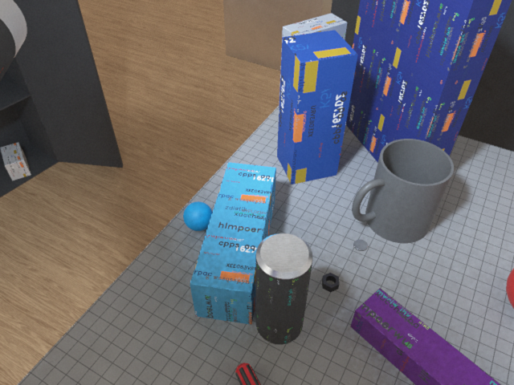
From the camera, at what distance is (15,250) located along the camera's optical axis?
1.521 meters

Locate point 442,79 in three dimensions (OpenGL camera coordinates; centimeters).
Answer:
(21.6, 13.2, -52.6)

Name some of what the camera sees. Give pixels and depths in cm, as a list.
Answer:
- mug (401,199): 54.4 cm
- can (282,286): 41.0 cm

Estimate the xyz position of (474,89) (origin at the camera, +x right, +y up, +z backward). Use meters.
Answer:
(0.264, 0.126, -0.548)

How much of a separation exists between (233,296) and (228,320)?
53 mm

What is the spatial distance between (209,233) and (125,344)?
152 millimetres

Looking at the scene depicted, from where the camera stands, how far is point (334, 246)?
0.591m

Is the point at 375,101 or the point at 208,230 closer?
the point at 208,230

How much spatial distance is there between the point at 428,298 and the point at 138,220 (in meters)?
1.250

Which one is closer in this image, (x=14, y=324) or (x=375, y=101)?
(x=375, y=101)

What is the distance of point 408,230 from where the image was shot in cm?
57.7

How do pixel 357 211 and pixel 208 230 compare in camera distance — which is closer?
pixel 208 230

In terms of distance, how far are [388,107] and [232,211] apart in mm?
280

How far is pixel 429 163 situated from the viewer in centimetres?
59.0

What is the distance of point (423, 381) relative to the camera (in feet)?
1.474

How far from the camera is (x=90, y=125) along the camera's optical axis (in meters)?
1.678

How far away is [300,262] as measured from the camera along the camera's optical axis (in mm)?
409

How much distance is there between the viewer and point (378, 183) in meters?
0.546
